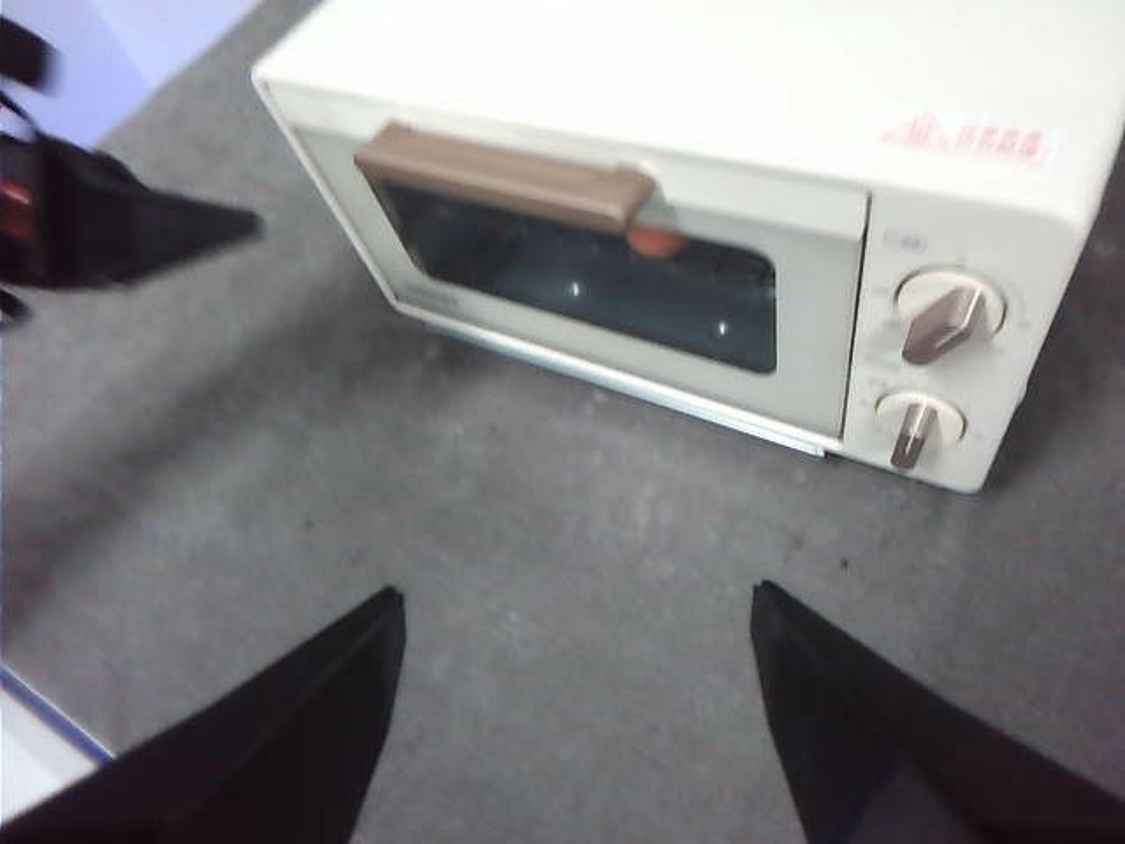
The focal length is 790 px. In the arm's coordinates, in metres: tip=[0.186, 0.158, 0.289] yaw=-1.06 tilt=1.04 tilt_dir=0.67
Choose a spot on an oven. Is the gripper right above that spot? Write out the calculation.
Oven: pixel (704, 196)
Spot straight below the gripper: below the image
Offset right in the image ≈ 0.026 m
Offset up in the image ≈ 0.198 m
Image right, in the arm's axes = (cos(yaw), sin(yaw)) = (cos(-1.06), sin(-1.06)) = (0.489, -0.872)
Image up, in the arm's axes = (-sin(yaw), cos(yaw)) = (0.872, 0.489)
Move = offset right × image right + offset up × image up = 0.026 × (0.489, -0.872) + 0.198 × (0.872, 0.489) = (0.185, 0.074) m
Target = tip + move = (0.186, 0.158) + (0.185, 0.074) = (0.371, 0.232) m
Distance to move = √(0.185² + 0.074²) = 0.199 m
Lined up (within 0.02 m)? 0.199 ≥ 0.02, so no
